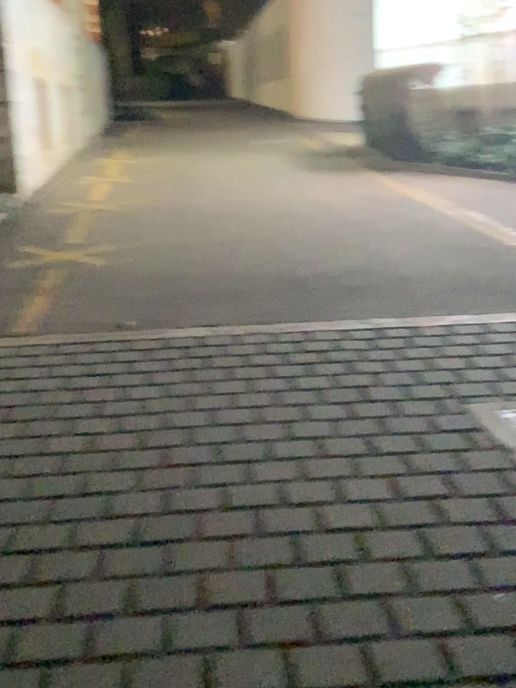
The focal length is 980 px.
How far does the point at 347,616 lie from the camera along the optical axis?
106 inches

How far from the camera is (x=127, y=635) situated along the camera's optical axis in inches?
103

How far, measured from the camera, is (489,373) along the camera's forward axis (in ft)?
15.3

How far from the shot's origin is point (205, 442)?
3918mm

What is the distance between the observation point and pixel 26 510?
3.34 m

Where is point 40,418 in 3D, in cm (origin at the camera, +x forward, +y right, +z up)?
(418, -92, -32)

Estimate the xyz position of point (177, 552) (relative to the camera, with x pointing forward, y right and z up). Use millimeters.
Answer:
(3050, -245, -635)

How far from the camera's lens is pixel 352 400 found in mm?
4344

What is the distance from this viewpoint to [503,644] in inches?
100

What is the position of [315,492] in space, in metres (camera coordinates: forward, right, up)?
(3.45, 0.20, -0.51)

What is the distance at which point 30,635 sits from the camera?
2.62m

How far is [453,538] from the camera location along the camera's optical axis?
10.2 ft
